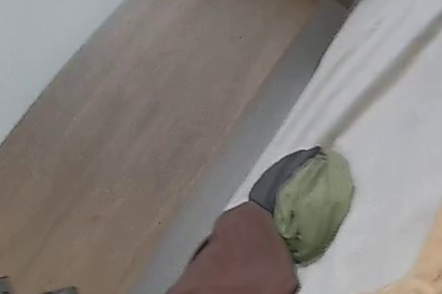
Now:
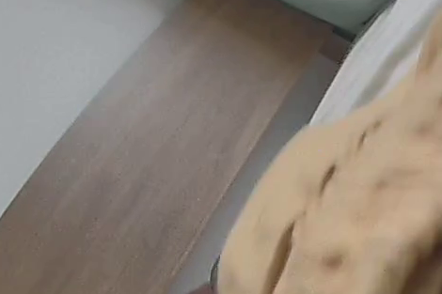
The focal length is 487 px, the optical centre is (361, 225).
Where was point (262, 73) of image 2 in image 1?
[275, 8]
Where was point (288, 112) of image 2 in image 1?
[297, 49]
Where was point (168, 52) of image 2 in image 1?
out of view
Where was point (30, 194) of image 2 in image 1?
[42, 109]
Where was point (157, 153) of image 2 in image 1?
[170, 77]
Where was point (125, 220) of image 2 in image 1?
[137, 140]
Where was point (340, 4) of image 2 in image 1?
out of view
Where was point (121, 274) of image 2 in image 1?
[132, 193]
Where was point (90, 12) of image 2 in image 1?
out of view
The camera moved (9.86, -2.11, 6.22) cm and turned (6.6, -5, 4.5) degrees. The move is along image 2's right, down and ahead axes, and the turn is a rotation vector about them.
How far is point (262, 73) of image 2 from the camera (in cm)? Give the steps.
Same point in image 1: (275, 8)
Lens distortion: too large to triangulate
Depth ≈ 121.0 cm
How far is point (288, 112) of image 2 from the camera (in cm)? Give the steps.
Same point in image 1: (297, 49)
Lens distortion: too large to triangulate
Depth ≈ 120.6 cm
